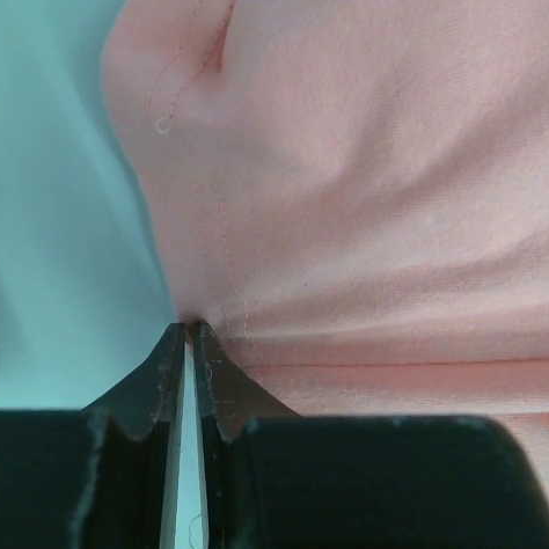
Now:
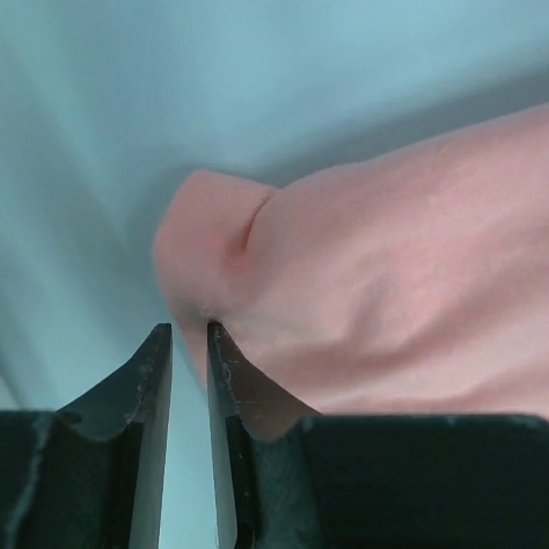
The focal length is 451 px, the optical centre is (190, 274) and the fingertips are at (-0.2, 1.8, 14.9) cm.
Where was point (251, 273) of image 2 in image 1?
[226, 89]
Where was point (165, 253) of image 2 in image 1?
[115, 63]
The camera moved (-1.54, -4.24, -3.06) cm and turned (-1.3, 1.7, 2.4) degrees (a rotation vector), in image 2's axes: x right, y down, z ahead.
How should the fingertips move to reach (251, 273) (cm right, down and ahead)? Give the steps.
Same point in image 1: (226, 89)
Lens distortion: small
Without the rotation = (226, 89) rotated by (1.3, -1.7, -2.4) degrees = (205, 76)
Parallax in y = 76 − 273 = -197 px
Pixels from centre = 76 − 274 = -198 px
Depth = (focal length × move down − pixels from centre × move ahead) ÷ parallax = (451 × (-4.24) − (-198) × (-3.06)) ÷ (-197) = (-1912.24 − 605.88) ÷ (-197) = -2518.12 ÷ (-197) = 12.8 cm
Right of the camera = (x − centre x) × depth ÷ focal length = (251 − 190) × 12.8 ÷ 451 = 1.7 cm
Down from the camera = (y − centre y) × depth ÷ focal length = (273 − 274) × 12.8 ÷ 451 = 0.0 cm
Offset = (right, down, depth) − fingertips = (1.7, 0.0, 12.8) − (-0.2, 1.8, 14.9) = (1.9, -1.8, -2.1) cm
Between the fingers? no
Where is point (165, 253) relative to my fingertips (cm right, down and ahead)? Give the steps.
Same point in image 1: (115, 63)
Lens distortion: small
Without the rotation = (115, 63) rotated by (1.3, -1.7, -2.4) degrees = (91, 53)
Parallax in y = 53 − 253 = -200 px
Pixels from centre = 53 − 274 = -221 px
Depth = (focal length × move down − pixels from centre × move ahead) ÷ parallax = (451 × (-4.24) − (-221) × (-3.06)) ÷ (-200) = (-1912.24 − 676.26) ÷ (-200) = -2588.5 ÷ (-200) = 12.9 cm
Right of the camera = (x − centre x) × depth ÷ focal length = (165 − 190) × 12.9 ÷ 451 = -0.7 cm
Down from the camera = (y − centre y) × depth ÷ focal length = (253 − 274) × 12.9 ÷ 451 = -0.6 cm
Offset = (right, down, depth) − fingertips = (-0.7, -0.6, 12.9) − (-0.2, 1.8, 14.9) = (-0.5, -2.4, -2.0) cm
Between the fingers? no
